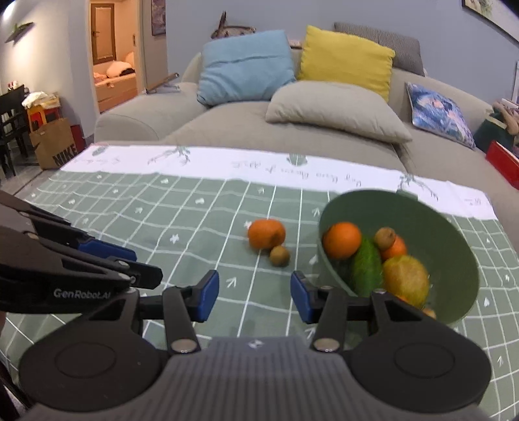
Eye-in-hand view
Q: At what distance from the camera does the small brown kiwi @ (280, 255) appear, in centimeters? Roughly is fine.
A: about 28cm
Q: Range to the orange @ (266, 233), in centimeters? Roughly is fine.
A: about 28cm
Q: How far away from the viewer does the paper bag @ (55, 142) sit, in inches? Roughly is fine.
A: about 51in
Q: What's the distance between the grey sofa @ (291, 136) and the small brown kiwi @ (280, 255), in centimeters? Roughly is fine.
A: about 43cm
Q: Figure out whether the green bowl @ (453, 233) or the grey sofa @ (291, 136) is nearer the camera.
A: the green bowl
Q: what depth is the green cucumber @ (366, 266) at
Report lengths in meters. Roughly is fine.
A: about 0.21m
